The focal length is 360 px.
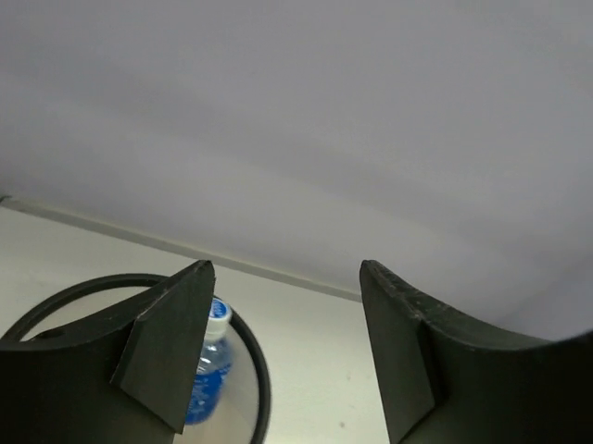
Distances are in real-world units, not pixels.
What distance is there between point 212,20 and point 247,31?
0.049 metres

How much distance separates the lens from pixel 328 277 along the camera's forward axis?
2.702ft

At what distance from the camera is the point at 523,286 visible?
35.32 inches

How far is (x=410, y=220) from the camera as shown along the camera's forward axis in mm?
737

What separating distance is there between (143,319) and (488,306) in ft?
3.358

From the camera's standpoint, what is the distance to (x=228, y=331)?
334 millimetres

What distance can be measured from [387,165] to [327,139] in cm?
12.4

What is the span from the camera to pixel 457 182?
687mm

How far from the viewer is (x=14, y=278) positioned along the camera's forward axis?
0.517 m

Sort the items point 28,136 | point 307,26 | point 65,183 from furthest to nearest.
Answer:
point 65,183 > point 28,136 > point 307,26

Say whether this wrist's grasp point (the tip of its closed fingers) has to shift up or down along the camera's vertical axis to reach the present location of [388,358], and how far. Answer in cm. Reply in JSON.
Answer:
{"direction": "down", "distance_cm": 2.2}

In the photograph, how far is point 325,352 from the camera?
676 mm

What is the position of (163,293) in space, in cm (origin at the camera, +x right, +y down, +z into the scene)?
(-3.9, 1.9, 10.4)

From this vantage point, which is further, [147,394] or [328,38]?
[328,38]

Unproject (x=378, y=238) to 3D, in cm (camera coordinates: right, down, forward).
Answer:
(16.7, 2.3, 76.1)

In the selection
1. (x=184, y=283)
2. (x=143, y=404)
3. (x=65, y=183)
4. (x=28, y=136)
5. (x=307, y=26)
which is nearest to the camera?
(x=143, y=404)

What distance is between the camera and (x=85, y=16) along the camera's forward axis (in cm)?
47.4

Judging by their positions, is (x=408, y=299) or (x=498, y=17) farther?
(x=498, y=17)

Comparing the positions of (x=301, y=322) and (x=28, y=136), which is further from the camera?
(x=301, y=322)

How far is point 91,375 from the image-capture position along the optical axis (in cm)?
6.5

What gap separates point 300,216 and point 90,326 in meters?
0.635

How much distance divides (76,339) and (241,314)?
60.5cm

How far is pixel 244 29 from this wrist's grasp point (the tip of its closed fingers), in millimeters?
461

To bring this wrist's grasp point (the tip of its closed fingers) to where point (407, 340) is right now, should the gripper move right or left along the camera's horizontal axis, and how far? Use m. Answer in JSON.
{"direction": "right", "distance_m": 0.032}

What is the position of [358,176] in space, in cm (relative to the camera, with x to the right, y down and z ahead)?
(10.8, -9.3, 66.3)

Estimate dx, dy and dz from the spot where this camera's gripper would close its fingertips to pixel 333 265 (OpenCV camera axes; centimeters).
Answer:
(8.1, 6.7, 64.9)

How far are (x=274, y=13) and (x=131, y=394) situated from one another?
1.728 feet
